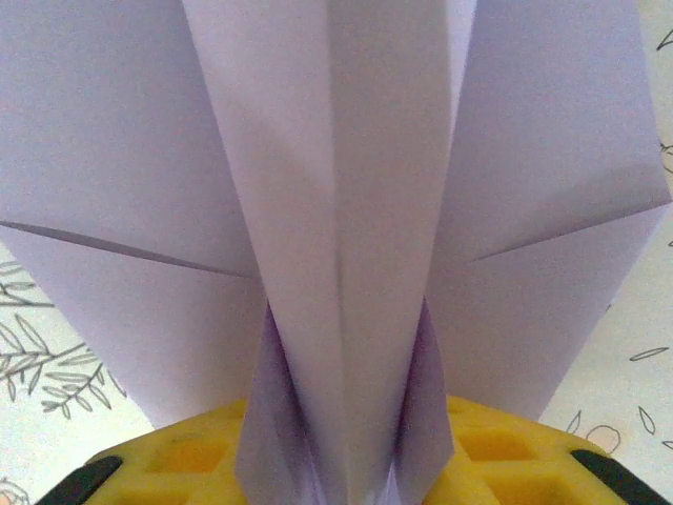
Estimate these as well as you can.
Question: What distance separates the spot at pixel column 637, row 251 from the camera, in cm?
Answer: 9.0

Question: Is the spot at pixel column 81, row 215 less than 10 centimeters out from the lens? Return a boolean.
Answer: true

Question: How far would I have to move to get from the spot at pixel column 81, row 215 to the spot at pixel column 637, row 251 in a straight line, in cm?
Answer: 11.9

